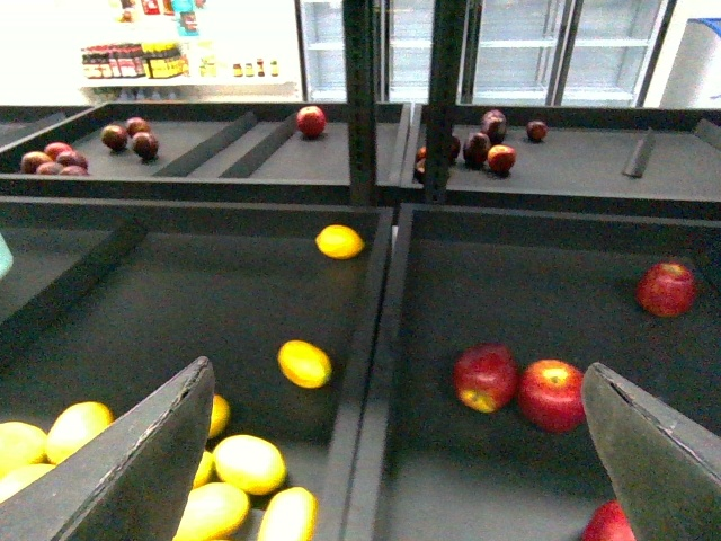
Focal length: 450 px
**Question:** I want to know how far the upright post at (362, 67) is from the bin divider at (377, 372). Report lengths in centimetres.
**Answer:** I get 54.4 centimetres.

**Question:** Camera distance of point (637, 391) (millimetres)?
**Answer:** Approximately 87 millimetres.

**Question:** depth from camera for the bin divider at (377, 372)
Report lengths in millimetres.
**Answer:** 541 millimetres from the camera.

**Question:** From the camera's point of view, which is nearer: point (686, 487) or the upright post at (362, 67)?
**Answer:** Point (686, 487) is the nearer one.

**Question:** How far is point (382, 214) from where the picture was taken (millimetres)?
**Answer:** 907 millimetres.

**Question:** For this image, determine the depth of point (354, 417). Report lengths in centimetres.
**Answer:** It's about 48.8 centimetres away.

